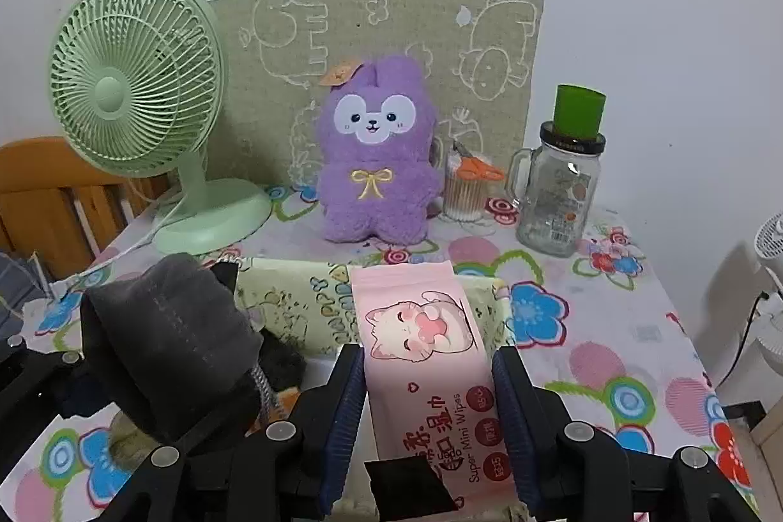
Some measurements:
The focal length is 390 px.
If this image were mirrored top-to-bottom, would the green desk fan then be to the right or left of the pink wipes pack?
left

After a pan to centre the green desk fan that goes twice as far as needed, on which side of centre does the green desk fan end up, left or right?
right

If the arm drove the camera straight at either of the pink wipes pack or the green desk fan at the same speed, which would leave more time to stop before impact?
the green desk fan

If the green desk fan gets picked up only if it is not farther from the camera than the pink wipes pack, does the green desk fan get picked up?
no

